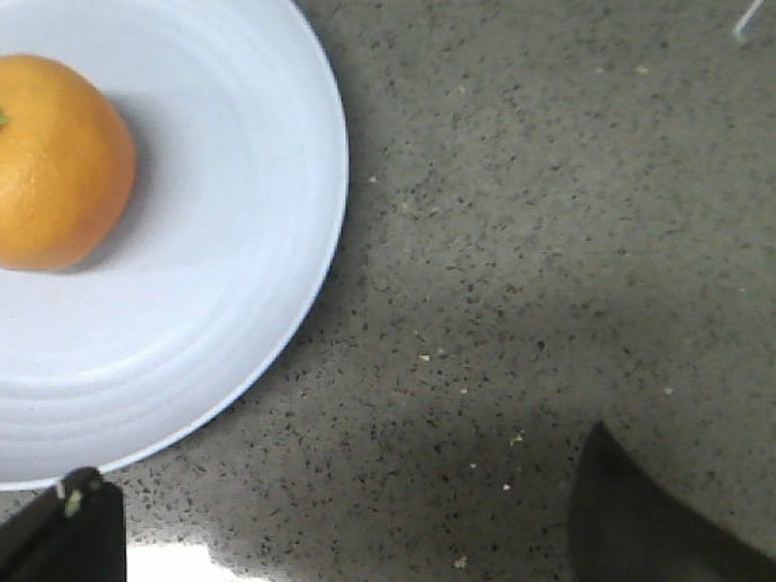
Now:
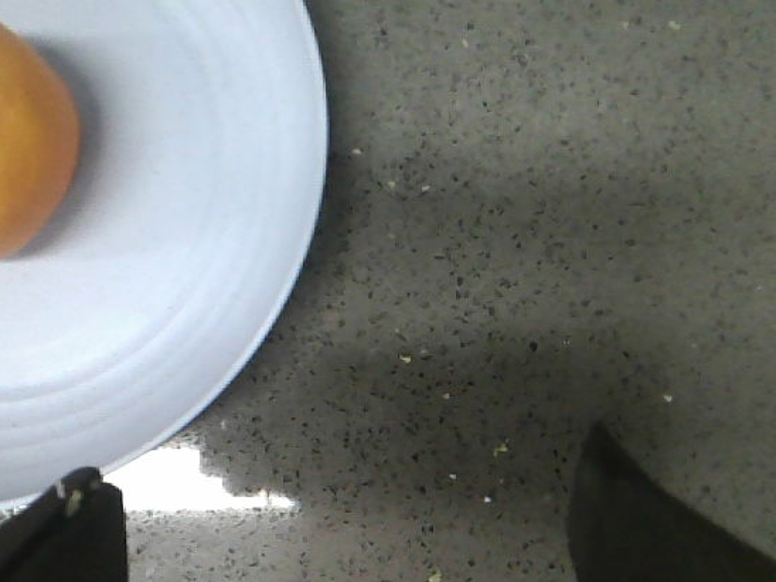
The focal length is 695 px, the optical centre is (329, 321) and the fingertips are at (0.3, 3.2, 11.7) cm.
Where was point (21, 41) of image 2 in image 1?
[92, 86]
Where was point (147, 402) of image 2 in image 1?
[191, 394]
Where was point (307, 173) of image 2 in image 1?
[331, 191]
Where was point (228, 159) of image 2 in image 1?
[262, 186]
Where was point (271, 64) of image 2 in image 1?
[298, 105]
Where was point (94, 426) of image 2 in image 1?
[142, 417]
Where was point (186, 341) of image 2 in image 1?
[226, 341]
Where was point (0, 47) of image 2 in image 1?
[76, 84]
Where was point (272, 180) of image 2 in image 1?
[301, 200]
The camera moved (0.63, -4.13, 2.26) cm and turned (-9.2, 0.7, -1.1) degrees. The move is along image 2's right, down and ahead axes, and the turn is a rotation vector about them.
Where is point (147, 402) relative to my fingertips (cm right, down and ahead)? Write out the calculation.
Same point in image 1: (191, 394)
Lens distortion: small
With the camera's turn undone = (191, 394) rotated by (9.2, -0.7, 1.1) degrees = (182, 279)
Shift in y = 279 - 402 = -123 px
Pixels from centre = 279 - 321 = -42 px
Depth = (focal length * move down - pixels from centre * move ahead) / shift = (695 * (-4.13) - (-42) * 2.26) / (-123) = (-2870.35 - (-94.92)) / (-123) = -2775.43 / (-123) = 22.6 cm
Right of the camera = (x - centre x) * depth / focal length = (147 - 329) * 22.6 / 695 = -5.9 cm
Down from the camera = (y - centre y) * depth / focal length = (402 - 321) * 22.6 / 695 = 2.6 cm
Offset = (right, down, depth) - fingertips = (-5.9, 2.6, 22.6) - (0.3, 3.2, 11.7) = (-6.2, -0.6, 10.9) cm
Between the fingers? no
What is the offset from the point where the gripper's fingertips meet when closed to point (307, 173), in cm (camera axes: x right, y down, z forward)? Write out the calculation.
Same point in image 1: (331, 191)
Lens distortion: small
With the camera's turn undone = (331, 191) rotated by (9.2, -0.7, 1.1) degrees = (326, 71)
Shift in y = 71 - 173 = -102 px
Pixels from centre = 71 - 321 = -250 px
Depth = (focal length * move down - pixels from centre * move ahead) / shift = (695 * (-4.13) - (-250) * 2.26) / (-102) = (-2870.35 - (-565)) / (-102) = -2305.35 / (-102) = 22.6 cm
Right of the camera = (x - centre x) * depth / focal length = (307 - 329) * 22.6 / 695 = -0.7 cm
Down from the camera = (y - centre y) * depth / focal length = (173 - 321) * 22.6 / 695 = -4.8 cm
Offset = (right, down, depth) - fingertips = (-0.7, -4.8, 22.6) - (0.3, 3.2, 11.7) = (-1.0, -8.0, 10.9) cm
Between the fingers? no
